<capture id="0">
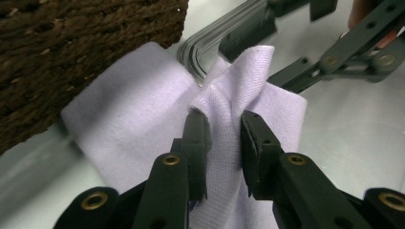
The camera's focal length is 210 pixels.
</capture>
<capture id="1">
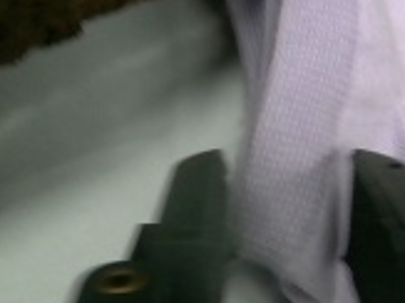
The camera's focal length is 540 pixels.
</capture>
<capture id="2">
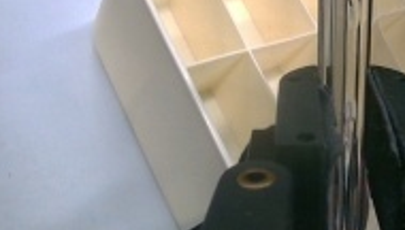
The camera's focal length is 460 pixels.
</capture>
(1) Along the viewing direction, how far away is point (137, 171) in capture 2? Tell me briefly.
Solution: Estimated at 24.4 cm.
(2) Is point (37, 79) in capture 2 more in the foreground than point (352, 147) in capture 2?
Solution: Nope
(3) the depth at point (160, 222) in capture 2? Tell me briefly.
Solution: Looks like 24.0 cm.
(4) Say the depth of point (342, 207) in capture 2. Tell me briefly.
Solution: 8.9 cm from the camera.
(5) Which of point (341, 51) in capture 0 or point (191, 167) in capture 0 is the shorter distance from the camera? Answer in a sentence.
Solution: Point (191, 167) in capture 0 sits closer.
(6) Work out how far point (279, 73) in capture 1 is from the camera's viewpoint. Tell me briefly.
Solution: Approximately 9.3 cm.
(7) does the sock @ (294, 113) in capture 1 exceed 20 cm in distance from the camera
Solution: Nope
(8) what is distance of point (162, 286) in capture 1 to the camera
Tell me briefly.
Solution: 6.8 cm, roughly.
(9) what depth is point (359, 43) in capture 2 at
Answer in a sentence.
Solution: I'd estimate 8.2 cm.
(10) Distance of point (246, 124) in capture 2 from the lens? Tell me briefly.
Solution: Around 25.9 cm.
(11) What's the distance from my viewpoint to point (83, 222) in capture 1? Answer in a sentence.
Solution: It's about 11.5 cm away.
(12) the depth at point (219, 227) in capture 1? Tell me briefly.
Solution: Around 7.6 cm.
